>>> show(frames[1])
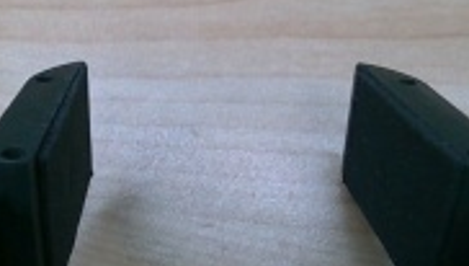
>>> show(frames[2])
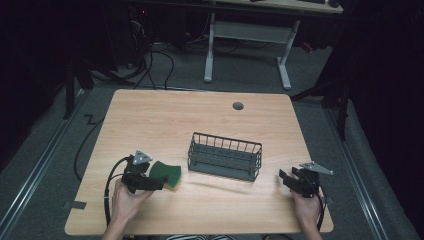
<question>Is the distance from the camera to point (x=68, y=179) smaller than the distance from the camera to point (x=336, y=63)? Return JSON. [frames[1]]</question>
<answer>{"answer": true}</answer>
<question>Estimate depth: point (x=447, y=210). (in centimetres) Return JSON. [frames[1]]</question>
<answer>{"answer_cm": 7.2}</answer>
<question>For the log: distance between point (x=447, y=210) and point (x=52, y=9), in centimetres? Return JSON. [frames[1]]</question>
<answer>{"answer_cm": 10.3}</answer>
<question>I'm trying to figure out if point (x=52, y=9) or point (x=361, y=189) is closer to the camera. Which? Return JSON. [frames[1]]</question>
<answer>{"answer": "point (x=361, y=189)"}</answer>
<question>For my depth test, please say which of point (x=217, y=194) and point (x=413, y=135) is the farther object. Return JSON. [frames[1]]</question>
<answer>{"answer": "point (x=217, y=194)"}</answer>
